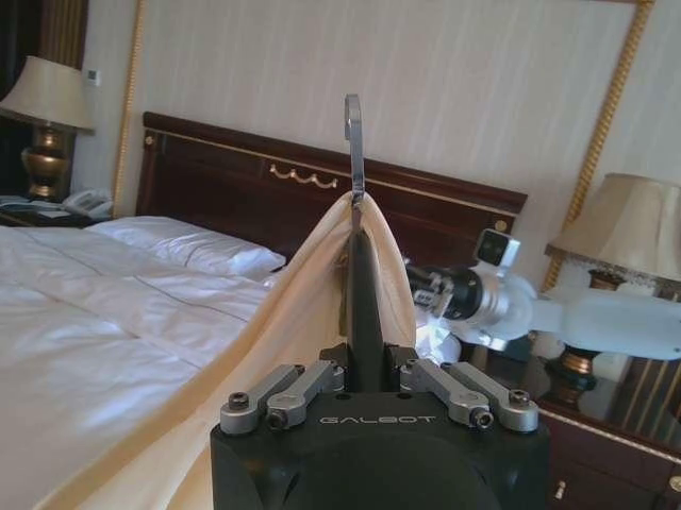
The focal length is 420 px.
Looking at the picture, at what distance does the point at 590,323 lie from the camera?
0.538m

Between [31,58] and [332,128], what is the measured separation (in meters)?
1.618

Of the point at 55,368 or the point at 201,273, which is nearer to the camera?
the point at 55,368

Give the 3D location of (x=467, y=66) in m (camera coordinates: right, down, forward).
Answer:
(0.522, -0.813, 1.740)

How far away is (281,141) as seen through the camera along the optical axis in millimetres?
1996

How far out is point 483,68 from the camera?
5.650 ft

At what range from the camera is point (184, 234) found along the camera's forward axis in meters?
1.958

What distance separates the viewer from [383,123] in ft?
6.166

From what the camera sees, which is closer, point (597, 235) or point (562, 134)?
point (597, 235)

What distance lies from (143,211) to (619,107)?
229.5 centimetres

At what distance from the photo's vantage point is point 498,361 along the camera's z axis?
5.015 feet

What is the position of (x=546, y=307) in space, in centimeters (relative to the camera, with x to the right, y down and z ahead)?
(27.4, 6.3, 56.2)

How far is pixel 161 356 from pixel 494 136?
150.0 centimetres

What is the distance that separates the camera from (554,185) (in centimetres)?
168.4

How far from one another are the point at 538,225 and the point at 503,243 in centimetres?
134.9

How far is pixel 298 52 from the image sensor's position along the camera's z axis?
1972 millimetres

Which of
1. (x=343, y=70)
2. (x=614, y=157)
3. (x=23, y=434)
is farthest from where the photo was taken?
(x=343, y=70)

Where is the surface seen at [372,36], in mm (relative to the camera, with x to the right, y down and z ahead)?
(135, -998, 1852)

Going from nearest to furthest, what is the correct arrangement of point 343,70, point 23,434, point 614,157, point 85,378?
point 23,434 < point 85,378 < point 614,157 < point 343,70

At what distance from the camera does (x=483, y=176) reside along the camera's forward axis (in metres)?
1.769

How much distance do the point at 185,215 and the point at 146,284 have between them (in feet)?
3.498

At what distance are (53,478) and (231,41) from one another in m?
2.050

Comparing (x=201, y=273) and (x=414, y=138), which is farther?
(x=414, y=138)
